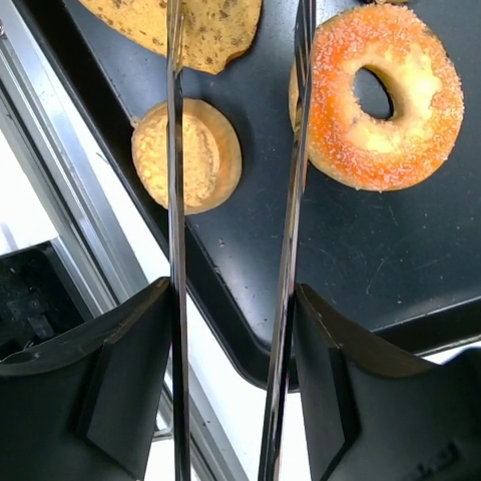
Which is positioned closer to the gripper's fingertips, the donut at pixel [366, 152] or the dark tray at pixel [453, 260]? the donut
Going straight, would the gripper go more than 30 millimeters wide of the round bun at pixel [210, 140]? Return a boolean. false
If someone slid the bread at pixel [219, 27] over to the dark tray at pixel [453, 260], would it travel up or down in the frame? down
The bread at pixel [219, 27] is fixed in place; which horizontal direction should the donut at pixel [366, 152] be shifted to reach it? left
